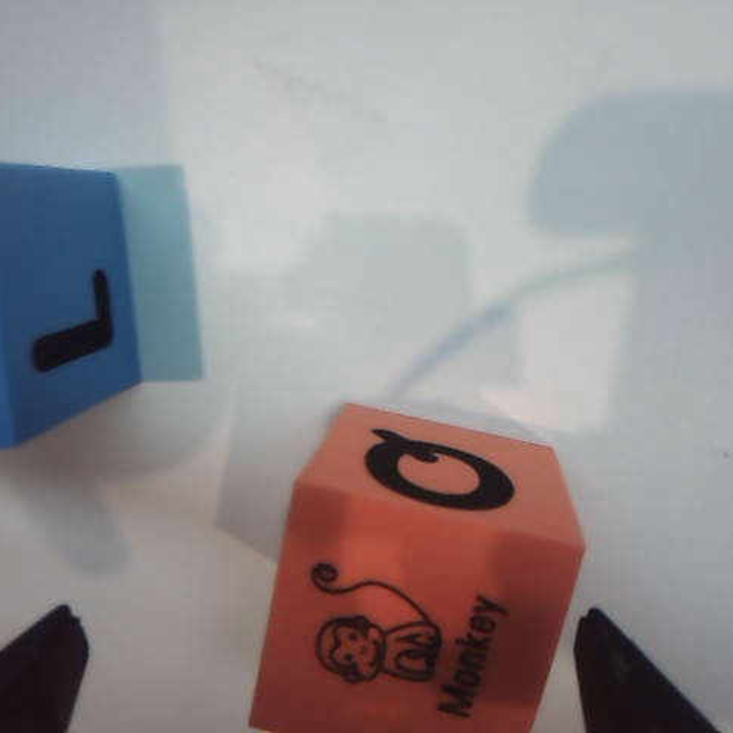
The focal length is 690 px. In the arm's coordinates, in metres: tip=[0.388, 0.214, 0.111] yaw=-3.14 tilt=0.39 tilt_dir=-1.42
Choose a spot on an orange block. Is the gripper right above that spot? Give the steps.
Orange block: pixel (419, 588)
Spot straight below the gripper: (355, 557)
Gap right in the image ≈ 0.011 m
Gap up in the image ≈ -0.005 m
Image right, in the arm's axes = (cos(yaw), sin(yaw)) = (cos(-3.14), sin(-3.14)) = (-1.000, -0.002)
Image up, in the arm's axes = (-sin(yaw), cos(yaw)) = (0.002, -1.000)
Move = gap right × image right + gap up × image up = 0.011 × (-1.000, -0.002) + (-0.005) × (0.002, -1.000) = (-0.011, 0.005) m
New position = tip + move = (0.388, 0.214) + (-0.011, 0.005) = (0.377, 0.219) m
Length of the move = √((-0.011)² + 0.005²) = 0.012 m
Lined up (within 0.02 m)? 0.012 < 0.02, so yes
